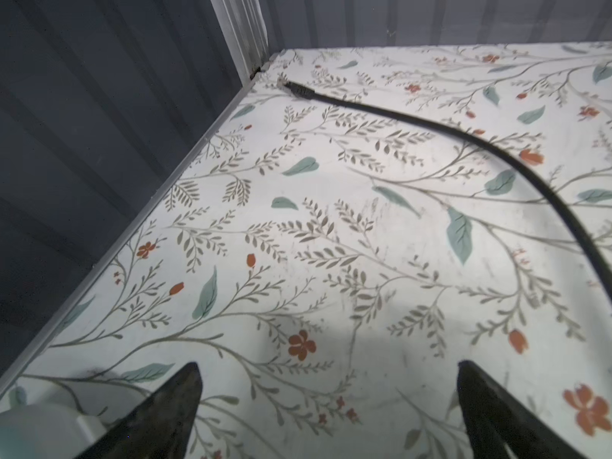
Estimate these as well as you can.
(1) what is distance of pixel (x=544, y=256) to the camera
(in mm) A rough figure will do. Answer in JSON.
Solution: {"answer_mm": 136}
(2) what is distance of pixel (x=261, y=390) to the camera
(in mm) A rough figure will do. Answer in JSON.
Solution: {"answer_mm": 132}
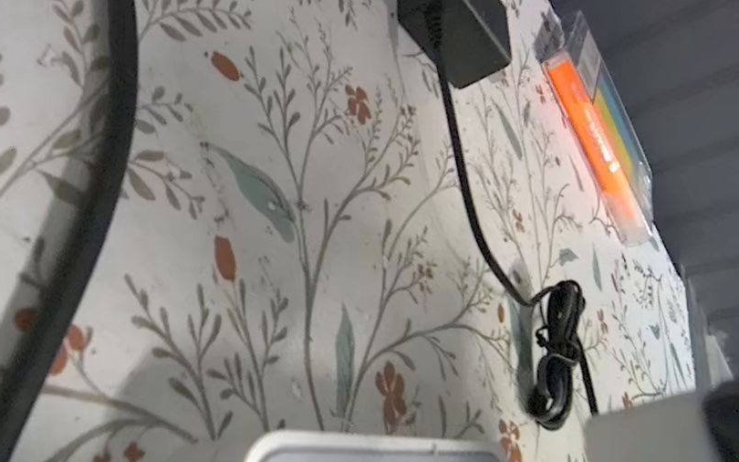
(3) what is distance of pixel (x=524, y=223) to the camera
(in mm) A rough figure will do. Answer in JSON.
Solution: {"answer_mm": 319}
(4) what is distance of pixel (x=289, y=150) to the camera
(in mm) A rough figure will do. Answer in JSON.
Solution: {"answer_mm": 172}
